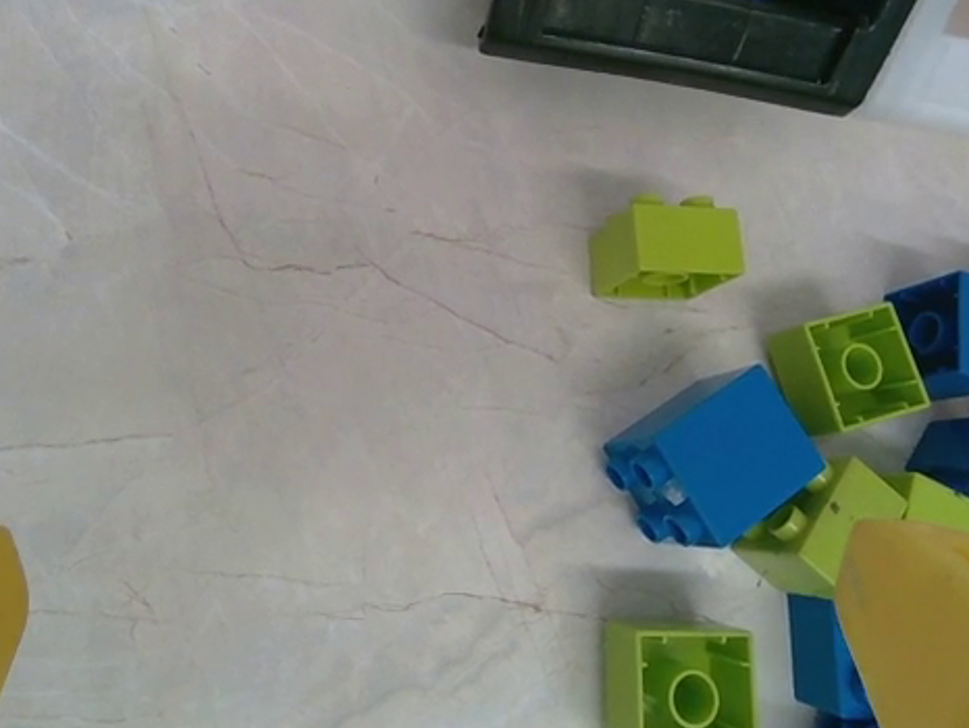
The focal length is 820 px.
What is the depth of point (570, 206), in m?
0.25
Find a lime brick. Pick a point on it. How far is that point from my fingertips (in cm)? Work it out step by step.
Where the fingertips would meet: pixel (429, 567), depth ~ 9.3 cm
Lime brick: pixel (666, 250), depth ~ 22.0 cm
Ahead = object depth - fingertip depth = 22.0 - 9.3 = 12.7 cm
Right of the fingertips ~ 6.5 cm
Down from the fingertips ~ -3.7 cm
Total distance = sqrt(ahead**2 + right**2 + down**2) = sqrt(12.7**2 + 6.5**2 + (-3.7)**2) = 14.7 cm
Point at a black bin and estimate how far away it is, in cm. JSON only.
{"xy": [664, 59], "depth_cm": 23.6}
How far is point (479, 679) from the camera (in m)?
0.21
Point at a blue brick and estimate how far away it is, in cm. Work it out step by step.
Position in the image: (716, 450)
Edge pixels: (638, 513), (793, 412)
Apparent size = sqrt((793 - 638)**2 + (513 - 412)**2) = 185 px
Physical size ~ 4.9 cm
Distance = focal length * physical size / apparent size = 820 * 4.9 / 185 = 21.7 cm
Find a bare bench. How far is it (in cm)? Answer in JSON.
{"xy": [144, 173], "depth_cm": 22.7}
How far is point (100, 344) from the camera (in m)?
0.21
